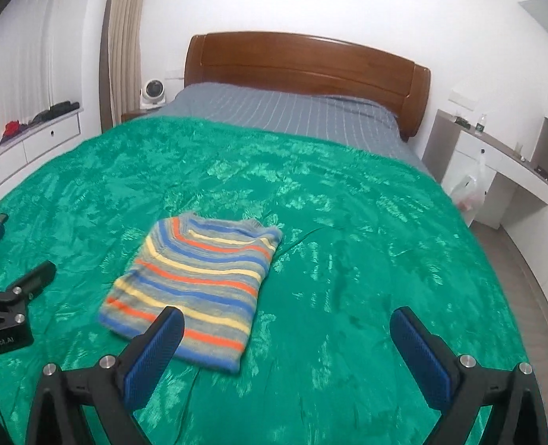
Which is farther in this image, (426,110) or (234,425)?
(426,110)

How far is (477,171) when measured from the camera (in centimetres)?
113.9

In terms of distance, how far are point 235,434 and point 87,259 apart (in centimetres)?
34.2

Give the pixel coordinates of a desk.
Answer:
(500, 164)

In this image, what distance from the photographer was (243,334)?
248mm

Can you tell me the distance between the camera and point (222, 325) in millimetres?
253

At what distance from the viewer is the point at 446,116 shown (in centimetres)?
135.1

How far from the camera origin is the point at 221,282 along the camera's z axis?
29.9 cm

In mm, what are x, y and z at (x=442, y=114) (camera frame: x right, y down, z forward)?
(1236, -837, 1369)

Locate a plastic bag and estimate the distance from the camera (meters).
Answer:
[470,188], 1.157 meters

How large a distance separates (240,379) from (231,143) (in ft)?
2.410

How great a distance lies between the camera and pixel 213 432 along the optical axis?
0.533 feet

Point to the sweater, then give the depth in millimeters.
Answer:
(199, 287), 289 millimeters

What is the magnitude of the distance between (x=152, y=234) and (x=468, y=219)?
6.202 ft

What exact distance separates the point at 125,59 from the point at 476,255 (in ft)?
8.662

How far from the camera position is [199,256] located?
347 millimetres

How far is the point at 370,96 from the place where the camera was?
1417 millimetres

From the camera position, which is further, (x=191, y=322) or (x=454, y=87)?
(x=454, y=87)

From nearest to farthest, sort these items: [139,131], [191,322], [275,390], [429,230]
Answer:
[275,390] < [191,322] < [429,230] < [139,131]

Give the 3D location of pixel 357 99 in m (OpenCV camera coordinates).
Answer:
(0.529, -0.815, 1.378)
